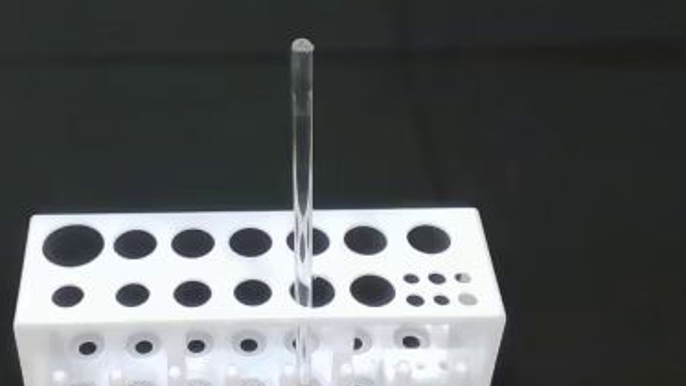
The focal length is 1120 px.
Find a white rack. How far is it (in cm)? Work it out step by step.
Position in the image: (256, 355)
Opposite edges: (17, 349), (501, 339)
Apparent size = √((501 - 17)² + (349 - 339)²) = 484 px
Physical size ≈ 22.8 cm
Depth = focal length × physical size / apparent size = 1120 × 22.8 / 484 = 52.8 cm
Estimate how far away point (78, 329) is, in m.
0.518
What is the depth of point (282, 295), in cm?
52.8
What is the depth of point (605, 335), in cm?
61.9
